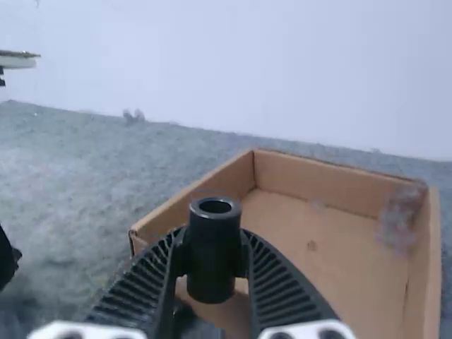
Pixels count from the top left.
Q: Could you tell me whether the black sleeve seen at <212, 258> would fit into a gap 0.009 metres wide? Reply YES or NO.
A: NO
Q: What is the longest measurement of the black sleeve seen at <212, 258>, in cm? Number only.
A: 3.8
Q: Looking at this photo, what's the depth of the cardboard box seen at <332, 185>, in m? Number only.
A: 0.270
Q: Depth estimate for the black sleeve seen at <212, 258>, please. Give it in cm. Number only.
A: 10.9
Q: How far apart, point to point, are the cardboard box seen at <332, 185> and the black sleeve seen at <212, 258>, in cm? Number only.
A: 18.6
